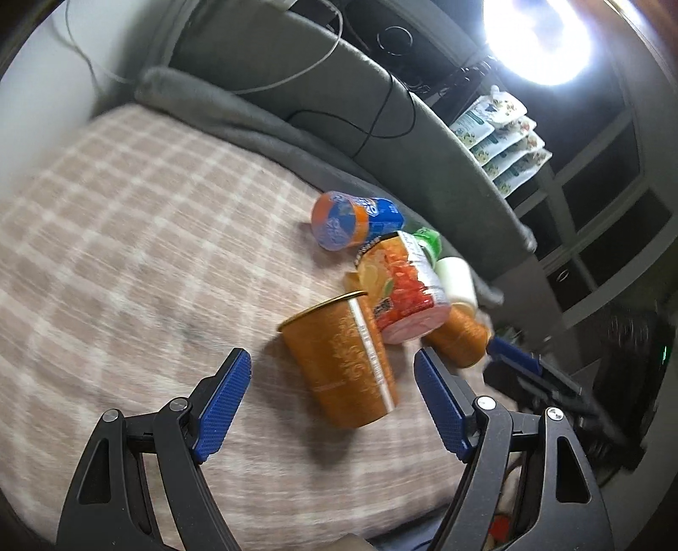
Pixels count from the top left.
I'd like to know the width of the orange-gold paper cup @ column 335, row 343. Use inches. ~2.3 inches.
